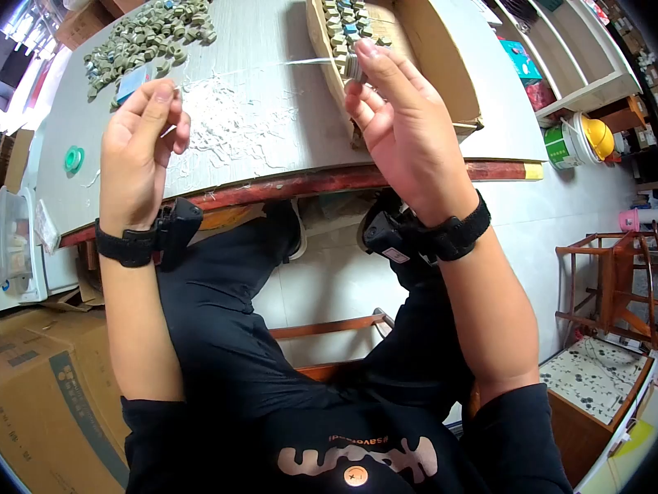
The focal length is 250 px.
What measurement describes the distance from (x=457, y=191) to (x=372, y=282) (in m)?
0.85

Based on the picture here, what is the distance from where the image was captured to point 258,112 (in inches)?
12.77

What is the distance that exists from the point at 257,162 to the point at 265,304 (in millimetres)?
653

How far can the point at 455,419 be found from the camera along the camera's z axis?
346 mm

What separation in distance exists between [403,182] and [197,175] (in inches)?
11.20

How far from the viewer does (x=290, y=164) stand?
0.33m

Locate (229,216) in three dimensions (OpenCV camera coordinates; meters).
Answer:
(-0.341, -0.105, 0.825)

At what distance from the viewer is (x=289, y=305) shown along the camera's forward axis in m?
0.97

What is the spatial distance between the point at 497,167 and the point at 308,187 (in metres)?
0.35

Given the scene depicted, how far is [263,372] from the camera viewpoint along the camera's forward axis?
1.021ft

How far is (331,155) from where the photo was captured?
33.9 centimetres

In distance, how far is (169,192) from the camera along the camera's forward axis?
31.7 centimetres

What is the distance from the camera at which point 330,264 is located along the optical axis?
984 mm

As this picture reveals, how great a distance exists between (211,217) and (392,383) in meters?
0.72

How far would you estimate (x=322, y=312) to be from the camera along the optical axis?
98.6cm

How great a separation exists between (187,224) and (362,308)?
33.23 inches

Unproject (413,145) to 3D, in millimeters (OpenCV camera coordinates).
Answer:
(57, -67, 154)

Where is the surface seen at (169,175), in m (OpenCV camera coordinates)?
(-0.238, -0.107, 0.313)
